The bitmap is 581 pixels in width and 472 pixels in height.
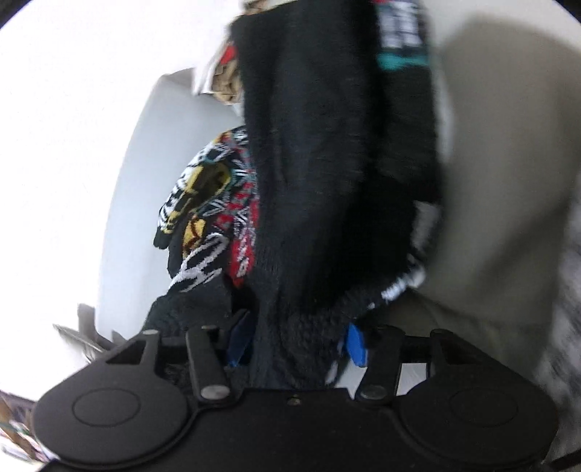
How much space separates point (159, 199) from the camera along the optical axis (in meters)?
0.64

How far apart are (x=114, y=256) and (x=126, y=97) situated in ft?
1.59

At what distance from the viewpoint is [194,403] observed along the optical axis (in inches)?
2.09

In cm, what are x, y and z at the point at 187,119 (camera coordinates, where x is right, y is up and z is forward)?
(-25.2, 31.0, 54.5)

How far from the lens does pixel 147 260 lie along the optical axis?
72.5cm

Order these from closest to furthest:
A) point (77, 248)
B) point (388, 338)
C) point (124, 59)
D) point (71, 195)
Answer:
point (388, 338), point (124, 59), point (71, 195), point (77, 248)

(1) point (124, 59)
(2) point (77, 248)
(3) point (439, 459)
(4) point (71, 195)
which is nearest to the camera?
(3) point (439, 459)

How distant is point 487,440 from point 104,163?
3.009 ft

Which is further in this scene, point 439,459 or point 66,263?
point 66,263

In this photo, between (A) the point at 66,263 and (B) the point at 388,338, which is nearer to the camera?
(B) the point at 388,338

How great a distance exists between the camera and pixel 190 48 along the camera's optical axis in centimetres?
53.6

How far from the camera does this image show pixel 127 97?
1.827 ft

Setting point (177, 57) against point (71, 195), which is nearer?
point (177, 57)

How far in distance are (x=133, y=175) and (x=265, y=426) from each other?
74.3 cm

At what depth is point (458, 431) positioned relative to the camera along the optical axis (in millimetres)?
39

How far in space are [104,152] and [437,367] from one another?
0.89 m

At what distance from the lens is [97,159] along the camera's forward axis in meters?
0.62

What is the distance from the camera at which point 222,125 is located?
1.820 ft

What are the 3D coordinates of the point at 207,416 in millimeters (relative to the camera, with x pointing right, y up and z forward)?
(-19, -36, 48)

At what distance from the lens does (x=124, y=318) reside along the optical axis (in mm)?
843

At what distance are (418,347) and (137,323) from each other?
1.02 meters

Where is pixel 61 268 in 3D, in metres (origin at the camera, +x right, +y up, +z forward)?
(-0.922, -0.068, 0.775)

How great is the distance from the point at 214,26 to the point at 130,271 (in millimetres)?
766
